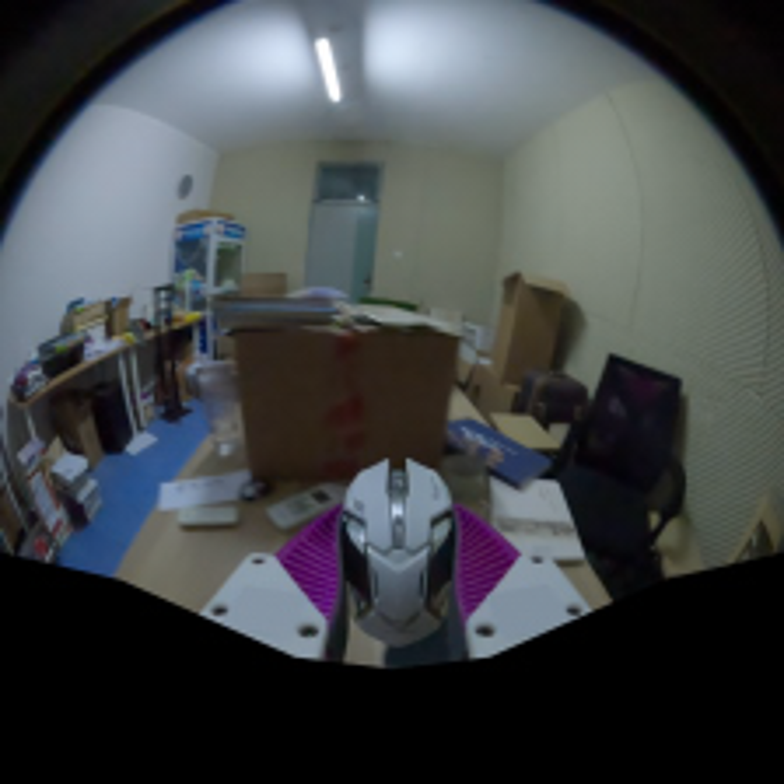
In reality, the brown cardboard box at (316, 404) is 388 mm wide.
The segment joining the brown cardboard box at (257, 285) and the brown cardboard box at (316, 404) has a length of 3048 mm.
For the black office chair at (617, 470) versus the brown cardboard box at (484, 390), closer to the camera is the black office chair.
